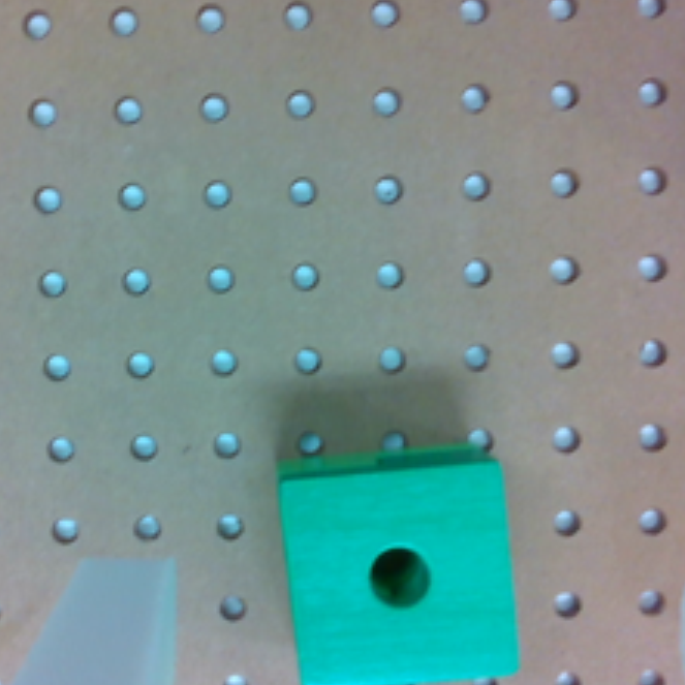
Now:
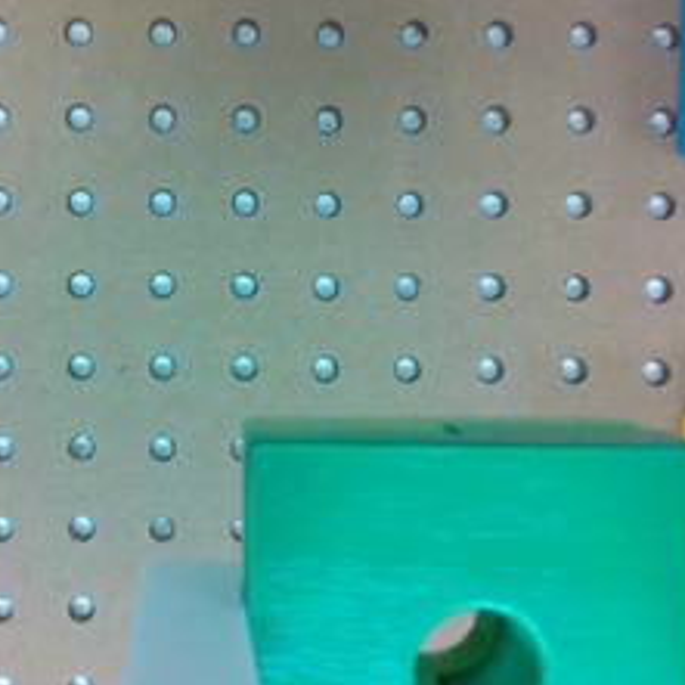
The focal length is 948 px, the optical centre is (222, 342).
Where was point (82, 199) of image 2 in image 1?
[138, 279]
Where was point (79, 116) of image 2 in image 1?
[132, 195]
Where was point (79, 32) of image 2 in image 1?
[128, 110]
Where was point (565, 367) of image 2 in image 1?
[644, 434]
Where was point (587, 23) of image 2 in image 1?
[656, 80]
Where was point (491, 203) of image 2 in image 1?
[561, 268]
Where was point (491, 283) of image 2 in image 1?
[564, 351]
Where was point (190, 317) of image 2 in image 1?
[252, 395]
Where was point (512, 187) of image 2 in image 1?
[584, 252]
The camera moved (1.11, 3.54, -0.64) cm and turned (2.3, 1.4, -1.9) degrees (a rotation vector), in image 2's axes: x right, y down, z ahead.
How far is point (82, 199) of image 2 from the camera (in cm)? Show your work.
In image 1: (138, 279)
Lens distortion: small
With the camera's turn undone = (138, 279) rotated by (-2.3, -1.4, 1.9) degrees = (116, 314)
Disparity in y = 314 − 199 = 115 px
Pixels from centre = 314 − 342 = -28 px
Depth = (focal length × move down − pixels from centre × move ahead) / disparity = (948 × 3.54 − (-28) × (-0.64)) / 115 = (3355.92 − 17.92) / 115 = 3338 / 115 = 29.0 cm
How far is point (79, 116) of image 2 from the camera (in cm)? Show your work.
In image 1: (132, 195)
Lens distortion: small
With the camera's turn undone = (132, 195) rotated by (-2.3, -1.4, 1.9) degrees = (113, 230)
Disparity in y = 230 − 116 = 114 px
Pixels from centre = 230 − 342 = -112 px
Depth = (focal length × move down − pixels from centre × move ahead) / disparity = (948 × 3.54 − (-112) × (-0.64)) / 114 = (3355.92 − 71.68) / 114 = 3284.24 / 114 = 28.8 cm
